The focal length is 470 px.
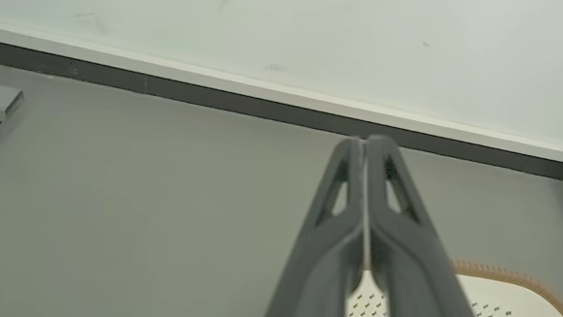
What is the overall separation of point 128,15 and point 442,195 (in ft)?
1.736

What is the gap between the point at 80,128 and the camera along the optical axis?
0.699 meters

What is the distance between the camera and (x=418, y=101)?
712 millimetres

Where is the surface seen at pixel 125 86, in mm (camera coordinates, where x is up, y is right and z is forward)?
(111, -236, 753)

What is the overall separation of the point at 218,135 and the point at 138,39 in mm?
177

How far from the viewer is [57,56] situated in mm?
728

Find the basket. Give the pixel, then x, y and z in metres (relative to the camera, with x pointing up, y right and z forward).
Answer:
(556,316), at (-0.158, 0.272, 0.446)

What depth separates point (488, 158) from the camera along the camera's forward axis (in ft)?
2.528

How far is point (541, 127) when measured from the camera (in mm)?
717

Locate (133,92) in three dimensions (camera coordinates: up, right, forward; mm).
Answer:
(103, -226, 759)

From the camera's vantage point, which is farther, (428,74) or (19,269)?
(428,74)

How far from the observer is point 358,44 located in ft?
2.143

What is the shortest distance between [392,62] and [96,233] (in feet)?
1.454

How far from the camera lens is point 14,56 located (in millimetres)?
735

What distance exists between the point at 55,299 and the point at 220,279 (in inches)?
6.62

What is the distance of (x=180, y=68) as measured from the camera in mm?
715
